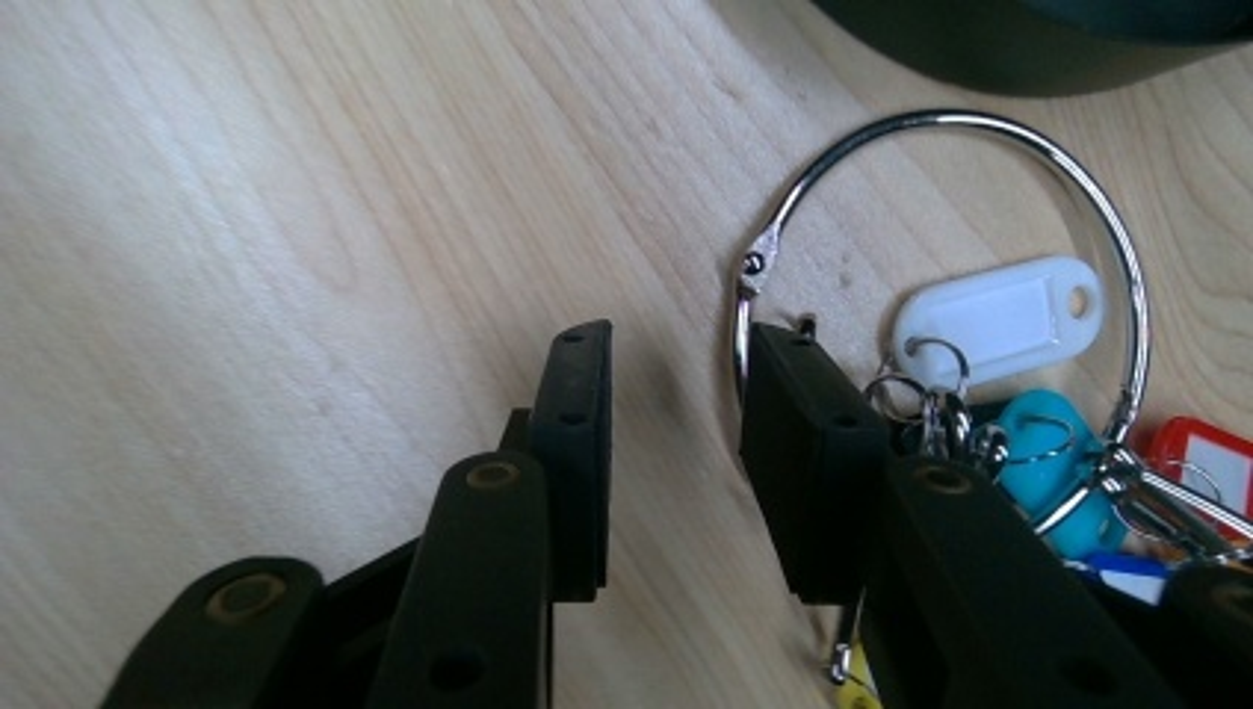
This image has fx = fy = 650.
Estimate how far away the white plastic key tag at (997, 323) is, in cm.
13.3
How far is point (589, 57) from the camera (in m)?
0.115
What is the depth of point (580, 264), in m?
0.119
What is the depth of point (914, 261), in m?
0.129
